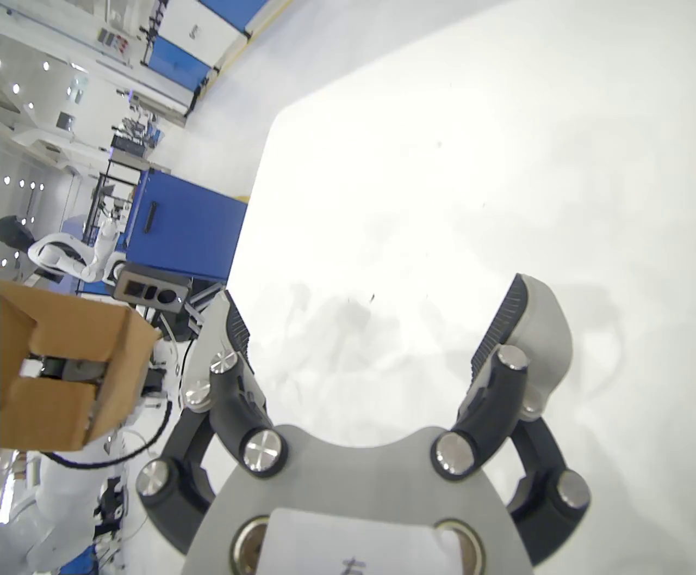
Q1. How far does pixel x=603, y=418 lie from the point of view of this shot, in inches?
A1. Approx. 7.1 inches.

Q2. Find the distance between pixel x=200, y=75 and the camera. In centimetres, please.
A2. Approx. 425.6 centimetres.

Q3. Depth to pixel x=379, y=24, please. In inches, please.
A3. Approx. 61.7 inches.

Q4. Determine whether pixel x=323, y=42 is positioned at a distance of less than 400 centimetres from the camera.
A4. Yes.

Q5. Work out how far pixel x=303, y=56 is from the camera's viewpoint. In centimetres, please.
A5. Approx. 219.4 centimetres.

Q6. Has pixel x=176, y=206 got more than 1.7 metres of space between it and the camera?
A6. No.

